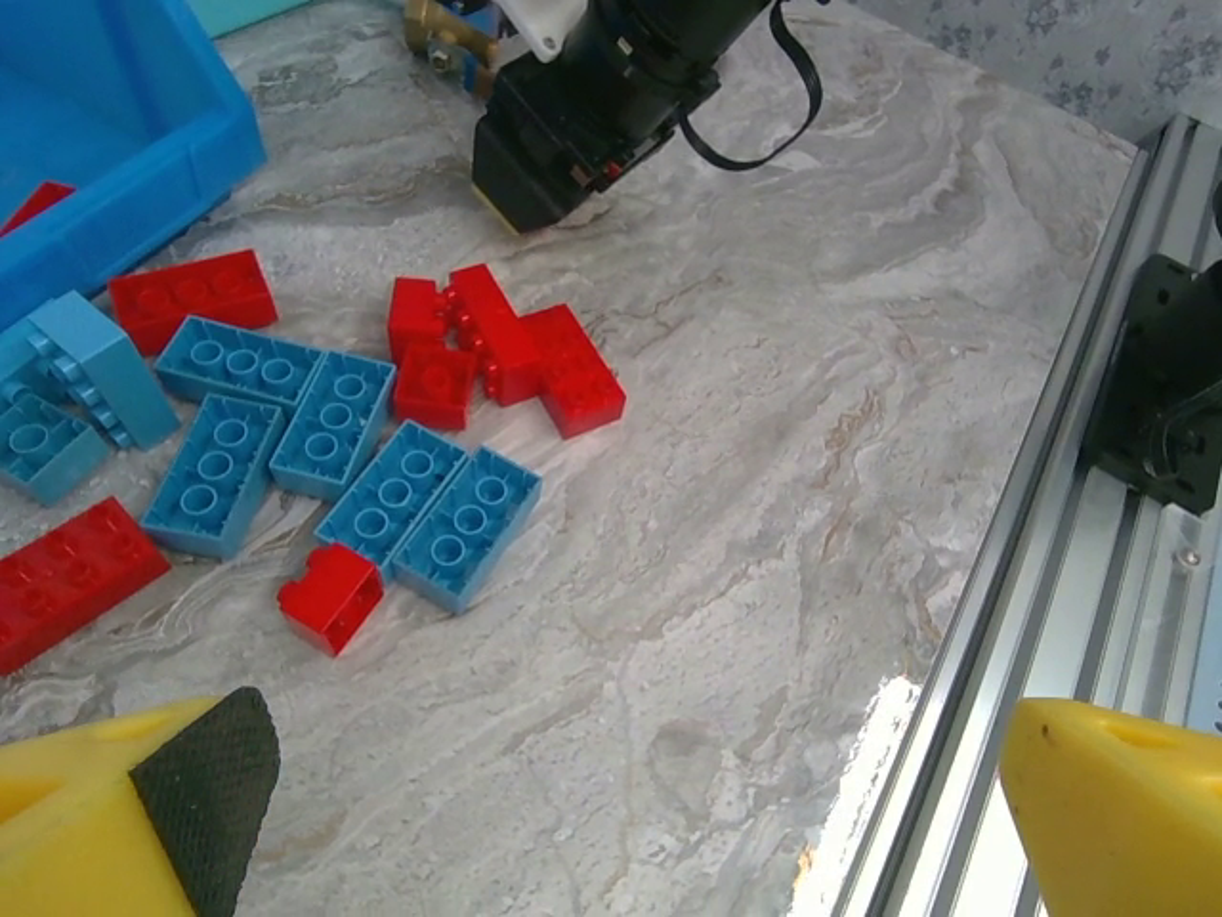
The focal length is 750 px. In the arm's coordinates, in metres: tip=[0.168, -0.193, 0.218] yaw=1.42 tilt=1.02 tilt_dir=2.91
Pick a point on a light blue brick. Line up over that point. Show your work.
Light blue brick: pixel (210, 497)
Spot straight below the gripper: (550, 869)
Offset right in the picture ~ -0.145 m
Offset up in the picture ~ 0.128 m
Picture right, in the arm's axes = (cos(yaw), sin(yaw)) = (cos(1.42), sin(1.42)) = (0.150, 0.989)
Picture up, in the arm's axes = (-sin(yaw), cos(yaw)) = (-0.989, 0.150)
Move = offset right * picture right + offset up * picture up = -0.145 * (0.150, 0.989) + 0.128 * (-0.989, 0.150) = (-0.148, -0.124) m
Goal = tip + move = (0.168, -0.193) + (-0.148, -0.124) = (0.020, -0.317) m
Length of the move = sqrt((-0.148)**2 + (-0.124)**2) = 0.193 m
Lined up before the move (within 0.02 m)? 0.193 >= 0.02, so no
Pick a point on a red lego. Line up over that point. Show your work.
Red lego: pixel (90, 562)
Spot straight below the gripper: (550, 869)
Offset right in the picture ~ -0.176 m
Offset up in the picture ~ 0.094 m
Picture right, in the arm's axes = (cos(yaw), sin(yaw)) = (cos(1.42), sin(1.42)) = (0.150, 0.989)
Picture up, in the arm's axes = (-sin(yaw), cos(yaw)) = (-0.989, 0.150)
Move = offset right * picture right + offset up * picture up = -0.176 * (0.150, 0.989) + 0.094 * (-0.989, 0.150) = (-0.119, -0.160) m
Goal = tip + move = (0.168, -0.193) + (-0.119, -0.160) = (0.049, -0.353) m
Length of the move = sqrt((-0.119)**2 + (-0.160)**2) = 0.199 m
Lined up before the move (within 0.02 m)? 0.199 >= 0.02, so no
